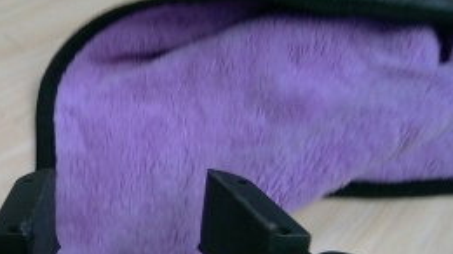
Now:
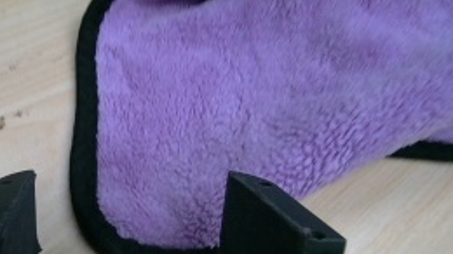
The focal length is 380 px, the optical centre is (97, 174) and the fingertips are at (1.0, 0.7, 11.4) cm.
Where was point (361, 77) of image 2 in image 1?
[290, 130]
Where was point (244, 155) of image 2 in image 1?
[186, 210]
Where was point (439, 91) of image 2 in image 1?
[352, 144]
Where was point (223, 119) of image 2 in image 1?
[170, 172]
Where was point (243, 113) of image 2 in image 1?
[188, 166]
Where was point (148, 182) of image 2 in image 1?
[102, 237]
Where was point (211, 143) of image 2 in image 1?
[159, 197]
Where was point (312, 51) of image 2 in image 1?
[249, 105]
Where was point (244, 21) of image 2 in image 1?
[189, 78]
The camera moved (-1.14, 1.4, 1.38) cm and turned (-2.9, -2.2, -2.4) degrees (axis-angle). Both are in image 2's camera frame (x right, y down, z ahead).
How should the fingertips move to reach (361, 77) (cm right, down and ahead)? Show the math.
Match in image 1: (290, 130)
Lens distortion: small
Without the rotation = (290, 130) rotated by (2.9, 2.2, 2.4) degrees = (312, 118)
Parallax in x = 312 - 361 = -49 px
Pixels from centre = 312 - 97 = 215 px
Depth = (focal length * move right - pixels from centre * move ahead) / parallax = (380 * (-1.14) - 215 * 1.38) / (-49) = (-433.2 - 296.7) / (-49) = -729.9 / (-49) = 14.9 cm
Right of the camera: about 10.5 cm
Down from the camera: about -3.9 cm
From the fingertips = (right, down, depth) - fingertips = (10.5, -3.9, 14.9) - (1.0, 0.7, 11.4) = (9.5, -4.6, 3.5) cm
Would the fingertips close on that exact spot? no
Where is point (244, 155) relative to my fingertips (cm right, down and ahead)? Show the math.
Match in image 1: (186, 210)
Lens distortion: small
Without the rotation = (186, 210) rotated by (2.9, 2.2, 2.4) degrees = (200, 195)
Parallax in x = 200 - 244 = -44 px
Pixels from centre = 200 - 97 = 103 px
Depth = (focal length * move right - pixels from centre * move ahead) / parallax = (380 * (-1.14) - 103 * 1.38) / (-44) = (-433.2 - 142.14) / (-44) = -575.34 / (-44) = 13.1 cm
Right of the camera = (x - centre x) * depth / focal length = (244 - 97) * 13.1 / 380 = 5.1 cm
Down from the camera = (y - centre y) * depth / focal length = (155 - 174) * 13.1 / 380 = -0.7 cm
From the fingertips = (right, down, depth) - fingertips = (5.1, -0.7, 13.1) - (1.0, 0.7, 11.4) = (4.1, -1.4, 1.7) cm
Would the fingertips close on that exact spot? no
